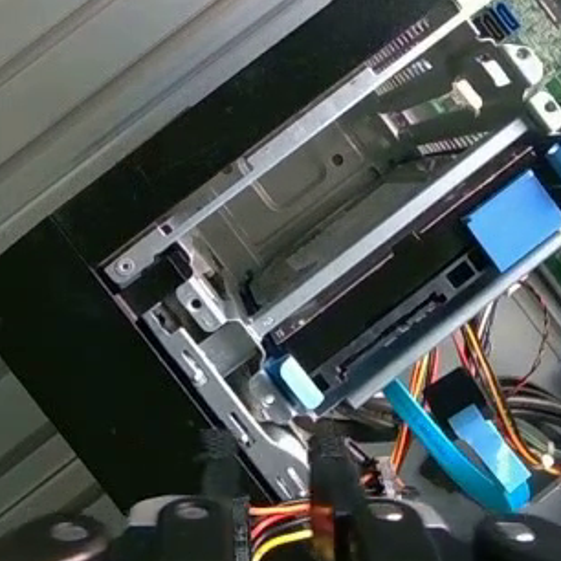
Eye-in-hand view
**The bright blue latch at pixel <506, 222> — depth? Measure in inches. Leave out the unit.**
8.6

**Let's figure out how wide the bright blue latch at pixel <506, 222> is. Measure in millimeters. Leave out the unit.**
26

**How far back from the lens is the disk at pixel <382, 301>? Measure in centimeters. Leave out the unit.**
22.3

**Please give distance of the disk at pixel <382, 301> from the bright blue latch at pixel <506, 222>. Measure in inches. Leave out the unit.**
1.8

